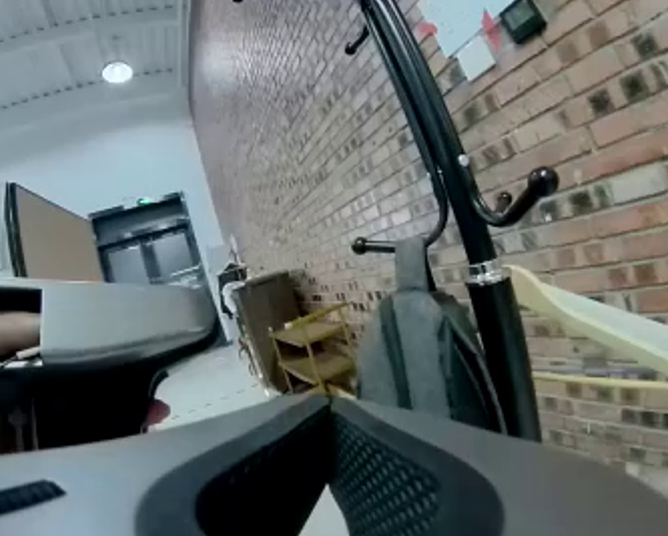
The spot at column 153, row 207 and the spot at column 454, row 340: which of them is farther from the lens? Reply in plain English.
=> That would be the spot at column 153, row 207.
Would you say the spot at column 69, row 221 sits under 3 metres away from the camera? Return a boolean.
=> true
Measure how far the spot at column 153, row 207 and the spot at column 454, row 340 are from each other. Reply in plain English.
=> I'd say 6.23 metres.
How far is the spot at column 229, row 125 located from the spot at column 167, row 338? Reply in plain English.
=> My estimate is 3.39 metres.
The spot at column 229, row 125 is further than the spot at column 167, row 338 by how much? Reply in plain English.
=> Roughly 2.84 metres farther from the camera.
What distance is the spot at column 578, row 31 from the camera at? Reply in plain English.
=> The depth is 0.41 metres.
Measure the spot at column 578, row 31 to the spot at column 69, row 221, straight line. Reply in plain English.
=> That's roughly 2.58 metres.
